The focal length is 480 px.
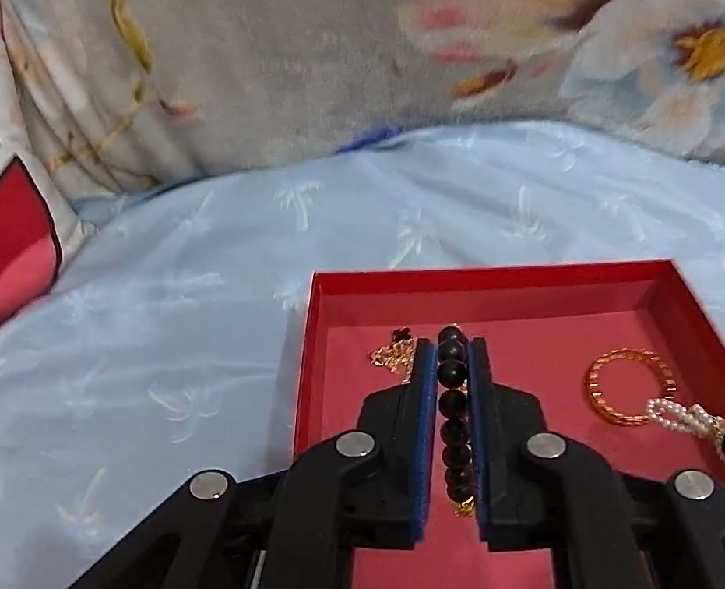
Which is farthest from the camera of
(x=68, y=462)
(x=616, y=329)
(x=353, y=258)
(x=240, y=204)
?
(x=240, y=204)

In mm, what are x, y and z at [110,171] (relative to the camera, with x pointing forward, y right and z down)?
(428, -260, -112)

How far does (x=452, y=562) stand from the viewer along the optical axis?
206 mm

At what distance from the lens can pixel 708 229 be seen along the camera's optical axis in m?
0.314

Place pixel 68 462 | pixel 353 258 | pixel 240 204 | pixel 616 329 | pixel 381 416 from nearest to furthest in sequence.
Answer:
pixel 381 416, pixel 68 462, pixel 616 329, pixel 353 258, pixel 240 204

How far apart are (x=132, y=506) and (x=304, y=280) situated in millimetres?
195

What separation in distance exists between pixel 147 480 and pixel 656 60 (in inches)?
18.46

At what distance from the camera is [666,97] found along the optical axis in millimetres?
324

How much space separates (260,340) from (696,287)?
1.051 ft

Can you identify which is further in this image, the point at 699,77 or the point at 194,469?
the point at 699,77

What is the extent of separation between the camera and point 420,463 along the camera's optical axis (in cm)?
8.1

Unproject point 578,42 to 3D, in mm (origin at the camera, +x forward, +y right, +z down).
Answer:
(301, 161, -191)

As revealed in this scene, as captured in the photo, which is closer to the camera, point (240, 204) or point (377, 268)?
point (377, 268)

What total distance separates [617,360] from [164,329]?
0.990ft

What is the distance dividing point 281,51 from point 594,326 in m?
0.308

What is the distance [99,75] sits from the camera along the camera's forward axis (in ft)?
1.136

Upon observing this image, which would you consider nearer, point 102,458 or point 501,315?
point 102,458

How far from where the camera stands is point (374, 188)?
373mm

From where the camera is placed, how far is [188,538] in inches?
2.55

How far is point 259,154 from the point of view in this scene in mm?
409

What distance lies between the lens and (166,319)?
0.315m

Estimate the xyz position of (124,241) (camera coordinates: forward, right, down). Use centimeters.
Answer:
(36.4, -20.1, -3.7)

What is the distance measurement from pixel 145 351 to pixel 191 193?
0.517ft
